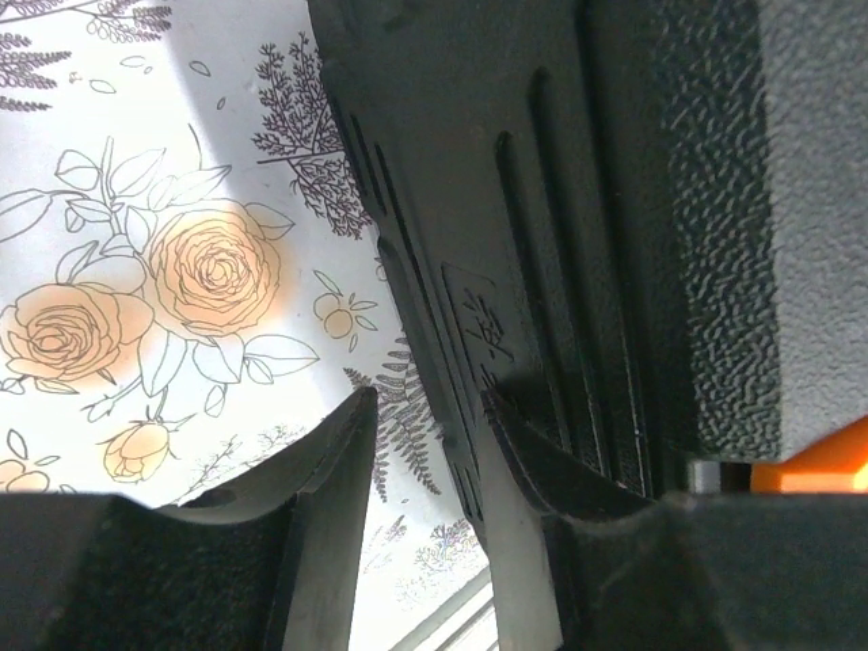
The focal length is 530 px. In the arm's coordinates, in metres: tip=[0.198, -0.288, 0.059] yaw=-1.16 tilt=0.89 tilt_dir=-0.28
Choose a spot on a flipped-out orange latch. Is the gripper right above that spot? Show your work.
Flipped-out orange latch: pixel (845, 448)
Spot straight below the gripper: (340, 359)
Offset right in the picture ≈ 0.007 m
Offset up in the picture ≈ 0.019 m, ignoring height (the point only appears below the landing spot because of the viewpoint)
Picture right, in the arm's axes = (cos(yaw), sin(yaw)) = (cos(-1.16), sin(-1.16)) = (0.399, -0.917)
Picture up, in the arm's axes = (-sin(yaw), cos(yaw)) = (0.917, 0.399)
Move = offset right × picture right + offset up × picture up = 0.007 × (0.399, -0.917) + 0.019 × (0.917, 0.399) = (0.020, 0.001) m
Target = tip + move = (0.198, -0.288) + (0.020, 0.001) = (0.218, -0.287) m
Distance to move = √(0.020² + 0.001²) = 0.02002 m
Lined up (within 0.02 m)? 0.02002 ≥ 0.02, so no
